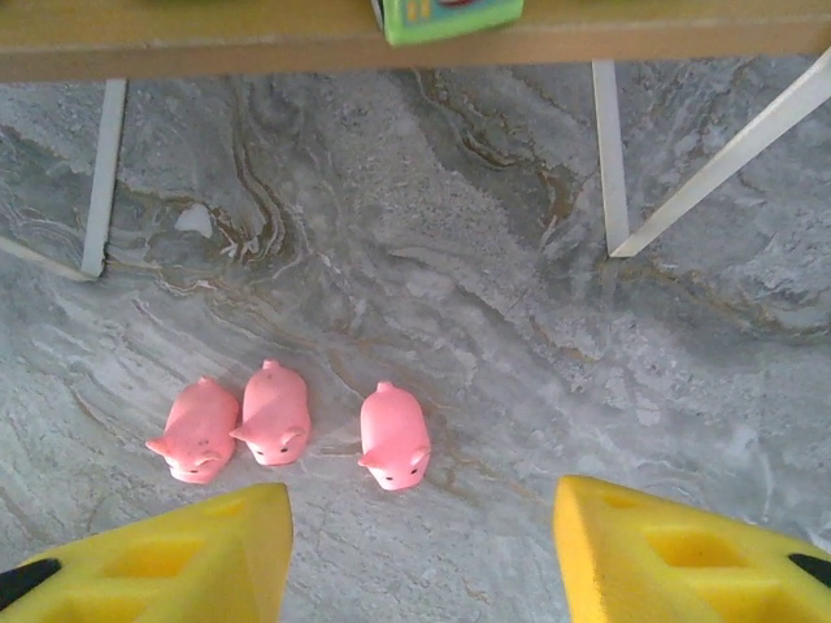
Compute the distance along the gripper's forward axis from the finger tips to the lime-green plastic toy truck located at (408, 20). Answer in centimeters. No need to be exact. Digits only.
5
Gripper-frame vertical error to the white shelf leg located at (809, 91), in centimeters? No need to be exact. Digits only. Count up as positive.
+7
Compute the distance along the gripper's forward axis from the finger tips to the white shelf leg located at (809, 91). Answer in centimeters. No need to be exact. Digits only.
7
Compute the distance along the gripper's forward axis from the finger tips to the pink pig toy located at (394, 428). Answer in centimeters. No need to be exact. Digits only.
11
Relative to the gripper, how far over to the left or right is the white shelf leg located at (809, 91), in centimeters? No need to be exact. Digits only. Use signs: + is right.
+10
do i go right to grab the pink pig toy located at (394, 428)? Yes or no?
No.
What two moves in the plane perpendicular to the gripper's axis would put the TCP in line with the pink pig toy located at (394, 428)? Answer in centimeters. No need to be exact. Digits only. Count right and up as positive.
[-1, -7]
